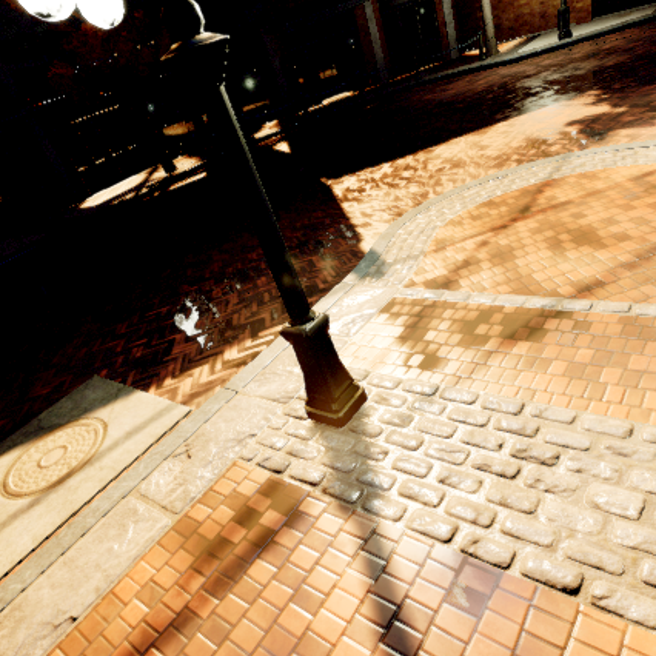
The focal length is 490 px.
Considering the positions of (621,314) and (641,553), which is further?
(621,314)

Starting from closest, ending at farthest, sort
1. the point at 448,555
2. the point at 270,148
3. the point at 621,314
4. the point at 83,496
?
1. the point at 448,555
2. the point at 621,314
3. the point at 83,496
4. the point at 270,148

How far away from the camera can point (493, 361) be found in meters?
3.91

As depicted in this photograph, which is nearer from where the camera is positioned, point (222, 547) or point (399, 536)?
point (399, 536)

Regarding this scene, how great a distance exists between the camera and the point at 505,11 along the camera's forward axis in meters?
19.3

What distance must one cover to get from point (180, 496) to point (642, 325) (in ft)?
12.4

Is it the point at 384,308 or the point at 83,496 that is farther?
the point at 384,308

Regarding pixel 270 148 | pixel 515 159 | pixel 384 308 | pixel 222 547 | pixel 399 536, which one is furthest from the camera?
pixel 270 148

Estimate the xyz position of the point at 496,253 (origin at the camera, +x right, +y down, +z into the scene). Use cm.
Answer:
(188, -81, 543)

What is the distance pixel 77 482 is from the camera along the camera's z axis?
447 centimetres

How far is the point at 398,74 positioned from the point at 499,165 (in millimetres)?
14818

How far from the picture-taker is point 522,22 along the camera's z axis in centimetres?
1912

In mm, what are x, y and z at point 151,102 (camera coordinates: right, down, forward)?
(-6483, -8308, 19257)

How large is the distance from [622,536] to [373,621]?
4.47 ft

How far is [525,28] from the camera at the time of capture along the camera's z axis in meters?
19.2

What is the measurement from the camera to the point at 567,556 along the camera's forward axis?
2403 millimetres

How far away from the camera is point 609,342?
3682 mm

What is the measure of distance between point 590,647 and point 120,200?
16.5 meters

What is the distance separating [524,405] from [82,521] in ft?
11.3

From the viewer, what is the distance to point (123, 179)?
762 inches

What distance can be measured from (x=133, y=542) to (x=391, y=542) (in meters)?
1.88

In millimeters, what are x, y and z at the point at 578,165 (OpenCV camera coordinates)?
(3620, -2317, 7085)

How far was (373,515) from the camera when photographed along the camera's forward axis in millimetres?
3003
